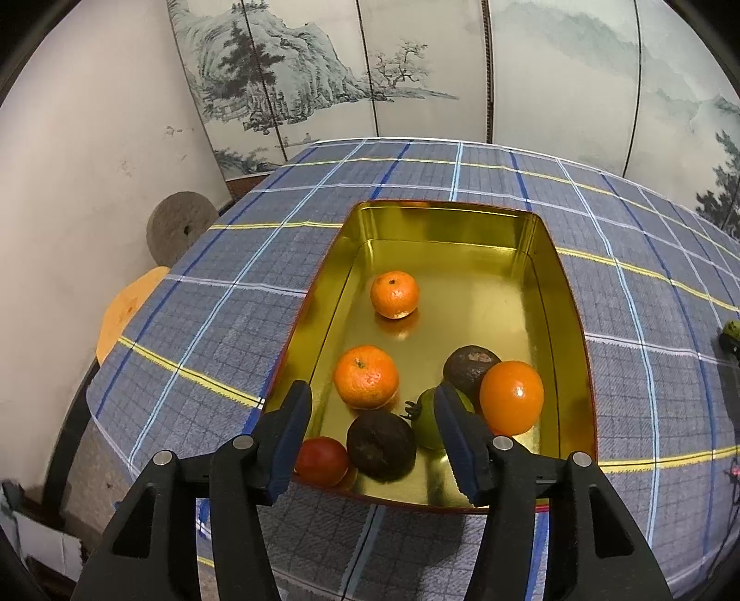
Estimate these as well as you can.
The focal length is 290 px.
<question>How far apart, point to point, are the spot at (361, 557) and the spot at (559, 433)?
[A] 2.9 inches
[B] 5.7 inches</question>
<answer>B</answer>
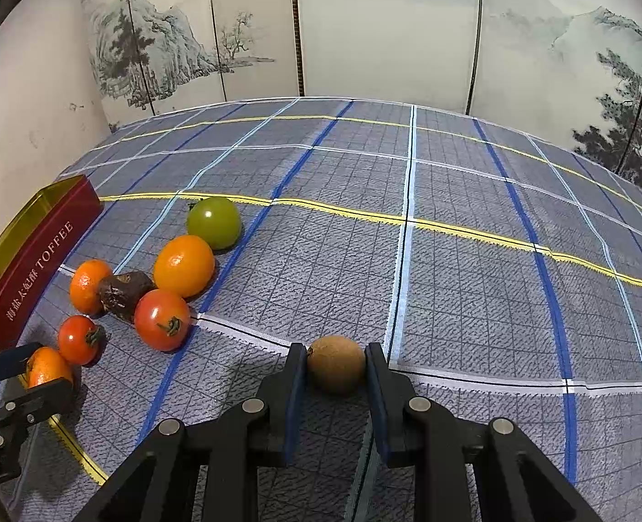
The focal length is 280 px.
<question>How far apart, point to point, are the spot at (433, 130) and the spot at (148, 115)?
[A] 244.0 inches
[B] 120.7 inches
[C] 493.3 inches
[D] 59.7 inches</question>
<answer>D</answer>
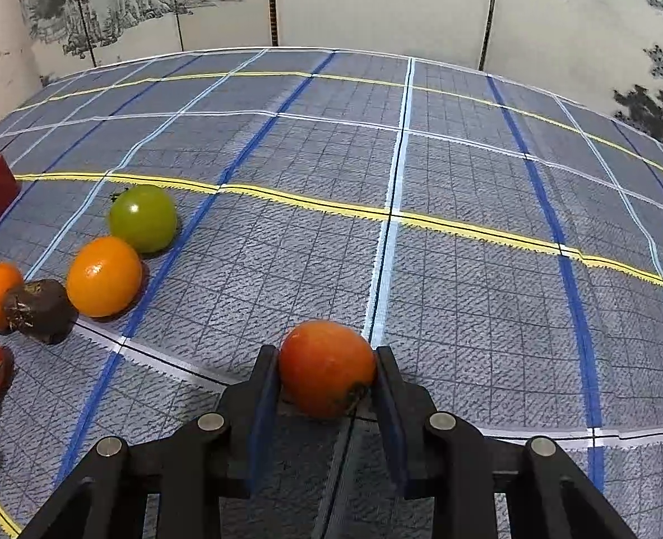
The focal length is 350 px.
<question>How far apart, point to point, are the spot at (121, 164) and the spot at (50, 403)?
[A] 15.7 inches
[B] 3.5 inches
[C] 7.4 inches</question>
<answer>C</answer>
